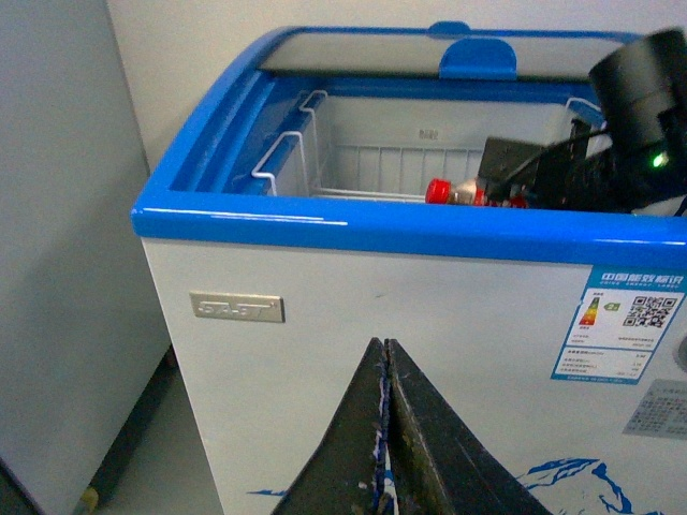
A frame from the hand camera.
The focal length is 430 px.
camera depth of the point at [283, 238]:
27.7 cm
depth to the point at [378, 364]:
8.6 cm
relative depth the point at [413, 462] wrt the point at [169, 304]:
-25.2 cm
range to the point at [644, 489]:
38.7 cm
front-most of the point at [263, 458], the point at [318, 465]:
the point at [318, 465]
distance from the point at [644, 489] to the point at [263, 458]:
35.4 cm
